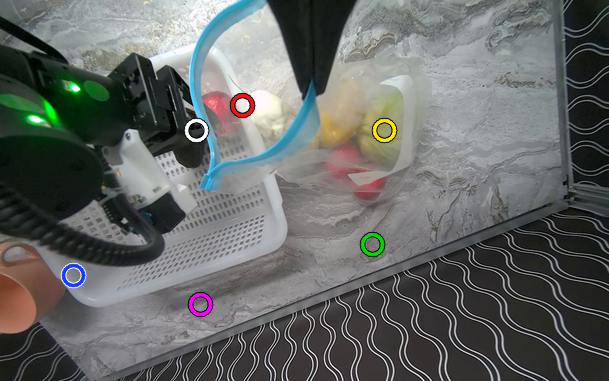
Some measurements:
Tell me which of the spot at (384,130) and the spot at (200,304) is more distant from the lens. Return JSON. {"estimate": "spot at (200,304)"}
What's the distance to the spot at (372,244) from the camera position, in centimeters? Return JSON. {"estimate_cm": 43.6}
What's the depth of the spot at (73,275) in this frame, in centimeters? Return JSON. {"estimate_cm": 32.5}
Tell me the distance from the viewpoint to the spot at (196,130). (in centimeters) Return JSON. {"estimate_cm": 23.5}
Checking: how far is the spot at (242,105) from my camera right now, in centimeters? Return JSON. {"estimate_cm": 26.5}
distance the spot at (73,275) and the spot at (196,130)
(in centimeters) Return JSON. {"estimate_cm": 31.0}
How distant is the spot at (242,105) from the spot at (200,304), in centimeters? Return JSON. {"estimate_cm": 40.3}
